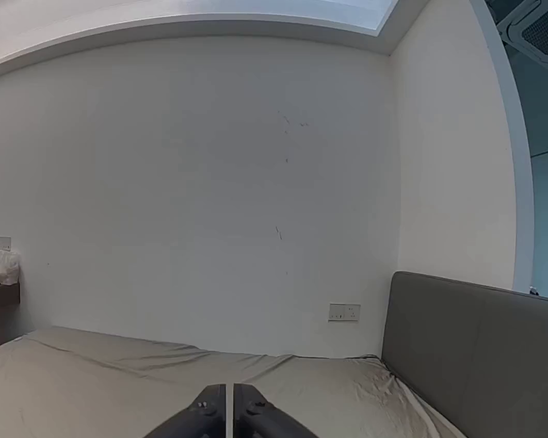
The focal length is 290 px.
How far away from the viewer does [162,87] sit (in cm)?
157.1

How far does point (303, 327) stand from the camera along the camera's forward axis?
1.49 m

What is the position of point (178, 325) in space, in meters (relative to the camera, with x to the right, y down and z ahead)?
(-0.507, 0.565, 1.436)

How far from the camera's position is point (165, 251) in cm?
147.3

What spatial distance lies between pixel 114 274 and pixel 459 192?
1.74 m

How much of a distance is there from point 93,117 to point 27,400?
1578 mm

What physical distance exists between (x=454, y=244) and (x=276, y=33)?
1522 millimetres

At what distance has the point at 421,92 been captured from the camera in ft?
4.53

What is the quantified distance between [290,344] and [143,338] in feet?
2.69

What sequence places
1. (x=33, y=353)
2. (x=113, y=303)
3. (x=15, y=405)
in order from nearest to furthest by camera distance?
1. (x=15, y=405)
2. (x=33, y=353)
3. (x=113, y=303)

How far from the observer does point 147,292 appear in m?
1.44

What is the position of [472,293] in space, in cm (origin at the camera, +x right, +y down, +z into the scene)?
(69.3, 22.2, 85.3)

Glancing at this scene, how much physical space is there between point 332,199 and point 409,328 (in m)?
0.76

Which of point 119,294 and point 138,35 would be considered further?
point 138,35

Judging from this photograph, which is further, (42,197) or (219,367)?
(42,197)

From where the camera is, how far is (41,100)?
1.51 meters

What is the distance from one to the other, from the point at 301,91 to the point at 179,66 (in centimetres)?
73.8

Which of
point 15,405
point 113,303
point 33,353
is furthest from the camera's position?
point 113,303

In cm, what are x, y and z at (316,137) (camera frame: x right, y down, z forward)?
(24.0, -45.5, 160.8)

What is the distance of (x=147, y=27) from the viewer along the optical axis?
148.4 centimetres

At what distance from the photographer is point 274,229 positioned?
1.53 meters

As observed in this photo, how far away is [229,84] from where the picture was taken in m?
1.60

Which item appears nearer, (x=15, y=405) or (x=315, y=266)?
(x=15, y=405)
